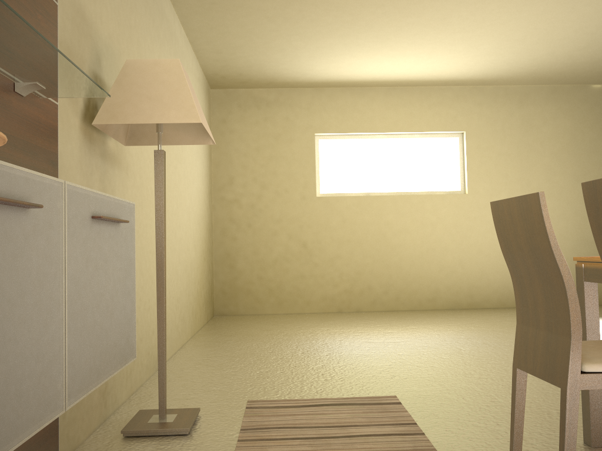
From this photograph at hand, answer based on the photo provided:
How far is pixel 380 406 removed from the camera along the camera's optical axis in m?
2.77

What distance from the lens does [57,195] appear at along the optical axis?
1.25 metres

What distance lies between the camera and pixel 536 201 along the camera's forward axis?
167cm

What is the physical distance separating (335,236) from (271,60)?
93.8 inches

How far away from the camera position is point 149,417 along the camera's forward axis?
8.45 ft

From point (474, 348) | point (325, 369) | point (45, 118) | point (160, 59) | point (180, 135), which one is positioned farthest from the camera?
point (474, 348)

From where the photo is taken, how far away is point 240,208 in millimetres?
6853

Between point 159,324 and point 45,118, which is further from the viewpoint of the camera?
point 159,324

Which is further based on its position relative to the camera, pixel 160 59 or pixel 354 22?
pixel 354 22

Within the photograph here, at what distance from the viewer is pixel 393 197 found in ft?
22.7

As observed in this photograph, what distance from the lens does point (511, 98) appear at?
704cm

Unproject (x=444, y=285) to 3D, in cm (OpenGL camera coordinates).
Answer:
(189, -79, -690)

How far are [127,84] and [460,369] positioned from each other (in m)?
2.77

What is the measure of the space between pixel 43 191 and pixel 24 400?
0.45 meters

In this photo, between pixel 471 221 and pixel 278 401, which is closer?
pixel 278 401

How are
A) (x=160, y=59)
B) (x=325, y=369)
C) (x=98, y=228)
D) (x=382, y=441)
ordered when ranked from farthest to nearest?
(x=325, y=369)
(x=160, y=59)
(x=382, y=441)
(x=98, y=228)

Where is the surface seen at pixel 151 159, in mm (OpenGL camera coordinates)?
(-1058, 468, -3688)

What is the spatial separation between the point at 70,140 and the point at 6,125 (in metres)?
0.62

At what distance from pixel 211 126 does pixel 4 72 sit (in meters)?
5.33

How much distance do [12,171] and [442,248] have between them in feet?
20.9

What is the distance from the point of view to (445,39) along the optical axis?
17.8ft

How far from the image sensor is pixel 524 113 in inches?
277

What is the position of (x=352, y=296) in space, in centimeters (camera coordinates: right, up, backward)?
(68, -93, -685)
